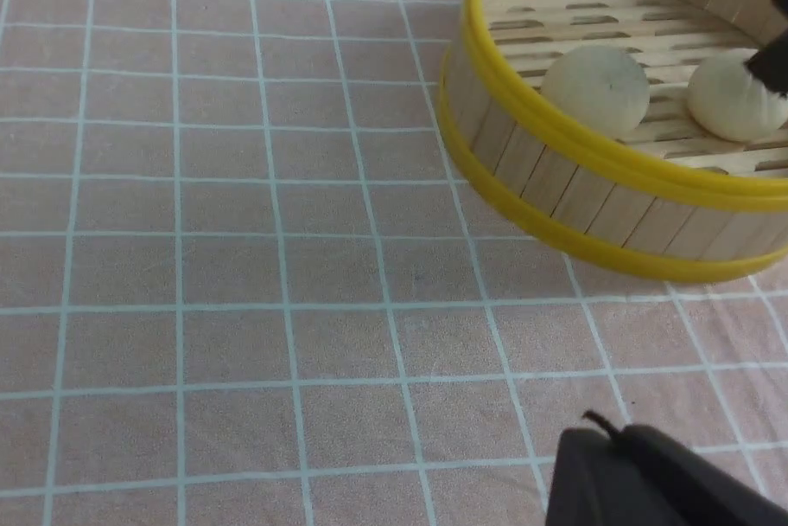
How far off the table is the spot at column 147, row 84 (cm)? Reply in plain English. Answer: Its height is 0.0cm.
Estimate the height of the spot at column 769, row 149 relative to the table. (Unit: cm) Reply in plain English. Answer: It's 2.9cm up.
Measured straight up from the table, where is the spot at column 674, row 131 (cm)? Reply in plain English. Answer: It's 2.7cm up.
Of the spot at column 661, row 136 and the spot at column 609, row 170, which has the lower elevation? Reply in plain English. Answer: It's the spot at column 661, row 136.
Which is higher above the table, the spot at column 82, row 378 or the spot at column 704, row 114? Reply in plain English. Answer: The spot at column 704, row 114 is higher.
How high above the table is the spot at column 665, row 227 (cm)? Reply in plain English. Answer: Its height is 3.5cm.
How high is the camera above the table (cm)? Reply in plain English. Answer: It's 28.7cm up.
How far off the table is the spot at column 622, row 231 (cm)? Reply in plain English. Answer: Its height is 2.5cm.
